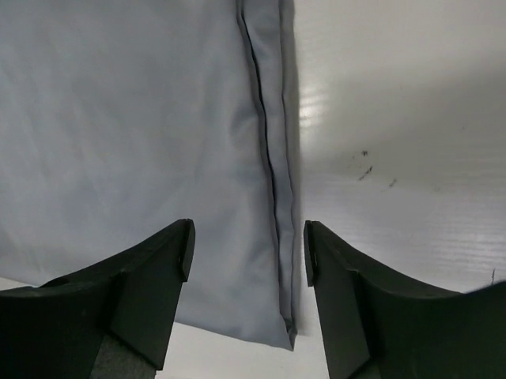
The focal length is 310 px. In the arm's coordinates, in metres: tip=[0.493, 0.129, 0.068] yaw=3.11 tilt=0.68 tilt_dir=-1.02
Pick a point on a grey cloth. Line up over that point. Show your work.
Grey cloth: pixel (145, 118)
Going straight down, the gripper lands at: (280, 198)
Gap right in the picture: about -0.098 m
Gap up in the picture: about 0.044 m
Picture right, in the arm's axes = (cos(yaw), sin(yaw)) = (cos(3.11), sin(3.11)) = (-1.000, 0.032)
Picture up, in the arm's axes = (-sin(yaw), cos(yaw)) = (-0.032, -1.000)
Move = gap right * picture right + gap up * picture up = -0.098 * (-1.000, 0.032) + 0.044 * (-0.032, -1.000) = (0.097, -0.047) m
New position = tip + move = (0.493, 0.129) + (0.097, -0.047) = (0.590, 0.082) m
Length of the move = sqrt(0.097^2 + (-0.047)^2) = 0.108 m
Already lined up (within 0.02 m)? 0.108 >= 0.02, so no
